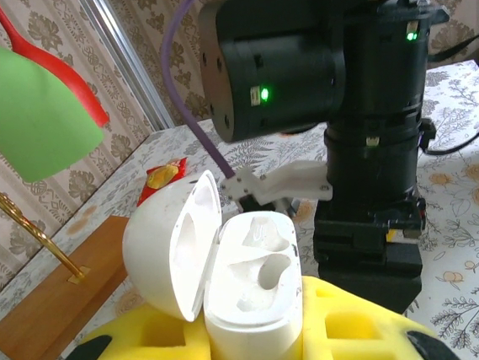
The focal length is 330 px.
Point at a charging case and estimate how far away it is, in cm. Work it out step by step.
Location: (188, 264)
Endpoints: (128, 274), (300, 274)
Apparent span = 300 - 128 = 172 px
Real span: about 3.7 cm
Depth = focal length * real span / apparent span = 330 * 3.7 / 172 = 7.1 cm
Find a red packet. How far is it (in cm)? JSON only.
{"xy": [162, 175], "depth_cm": 57.1}
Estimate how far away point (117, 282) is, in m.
0.406
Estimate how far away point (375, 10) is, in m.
0.166
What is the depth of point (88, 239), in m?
0.489
